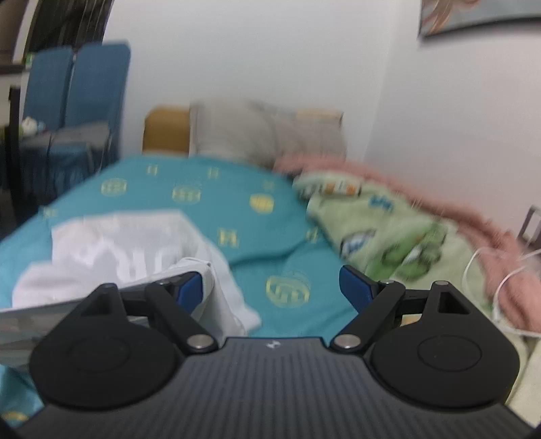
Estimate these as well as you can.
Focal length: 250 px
closer one? the pillow at column 267, row 132 / the green blanket at column 399, row 230
the green blanket
When you look at this picture and think about how far things are from the camera, which would you say is nearer, the spot at pixel column 98, row 72 or the spot at pixel column 455, row 102?
the spot at pixel column 455, row 102
Say the depth of the spot at pixel column 412, row 116. Use centimeters.
about 87.9 cm
Is the spot at pixel column 309, row 65 in excess of 50 cm from the lens?
yes
